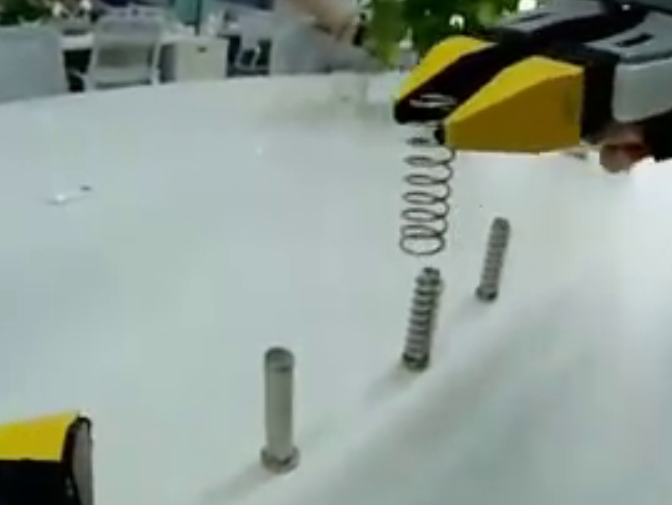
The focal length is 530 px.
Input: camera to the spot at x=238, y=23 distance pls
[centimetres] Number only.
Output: 455.6
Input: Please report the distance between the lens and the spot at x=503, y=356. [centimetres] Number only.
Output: 29.9
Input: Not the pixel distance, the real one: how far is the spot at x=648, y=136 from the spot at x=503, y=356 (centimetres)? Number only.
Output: 15.2
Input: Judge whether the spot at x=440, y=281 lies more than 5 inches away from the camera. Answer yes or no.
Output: yes
